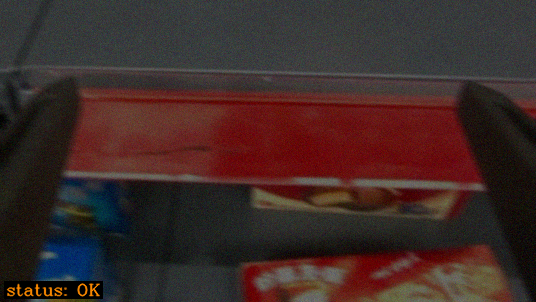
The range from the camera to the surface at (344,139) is 0.213 m.
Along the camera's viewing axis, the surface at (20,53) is 0.211 m out.
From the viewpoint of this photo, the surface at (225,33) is 0.221 m away.
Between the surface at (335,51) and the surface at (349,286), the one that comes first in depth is the surface at (335,51).
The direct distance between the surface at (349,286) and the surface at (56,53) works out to 0.359 m.
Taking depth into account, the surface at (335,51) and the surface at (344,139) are 0.039 m apart.
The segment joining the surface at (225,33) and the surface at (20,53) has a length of 0.092 m.
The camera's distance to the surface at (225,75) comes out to 0.202 m.
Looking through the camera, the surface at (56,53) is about 0.211 m away.
